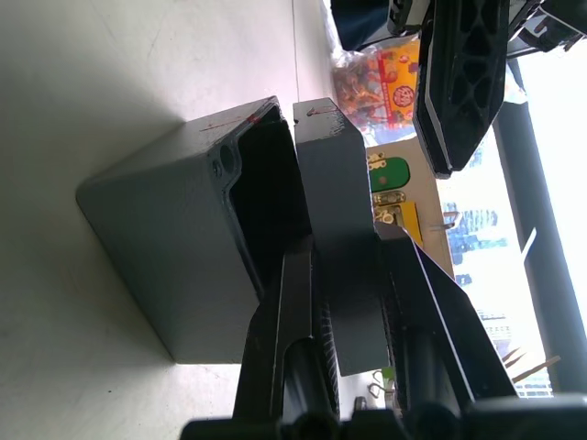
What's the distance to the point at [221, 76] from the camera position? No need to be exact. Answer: 168 millimeters
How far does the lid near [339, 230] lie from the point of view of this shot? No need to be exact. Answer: 82 millimeters
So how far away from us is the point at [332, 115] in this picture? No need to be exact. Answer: 92 millimeters
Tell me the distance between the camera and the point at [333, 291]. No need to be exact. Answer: 89 millimeters
